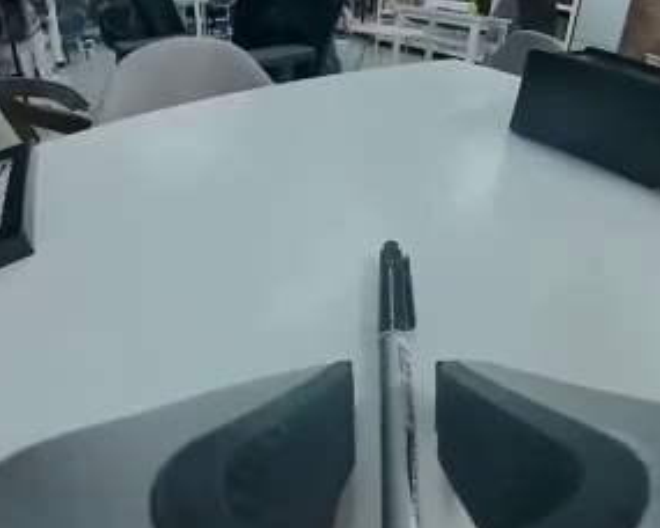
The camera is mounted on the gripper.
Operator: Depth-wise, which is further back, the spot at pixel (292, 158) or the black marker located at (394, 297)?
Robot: Probably the spot at pixel (292, 158).
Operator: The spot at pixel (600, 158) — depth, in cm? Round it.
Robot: Somewhere near 23 cm.
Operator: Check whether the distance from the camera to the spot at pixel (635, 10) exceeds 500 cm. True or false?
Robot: false
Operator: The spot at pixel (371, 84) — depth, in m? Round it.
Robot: Depth: 0.39 m.
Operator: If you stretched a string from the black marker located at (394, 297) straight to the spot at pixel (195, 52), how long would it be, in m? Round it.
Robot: Around 0.62 m.
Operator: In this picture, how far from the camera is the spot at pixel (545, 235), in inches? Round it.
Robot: It's 7 in away.
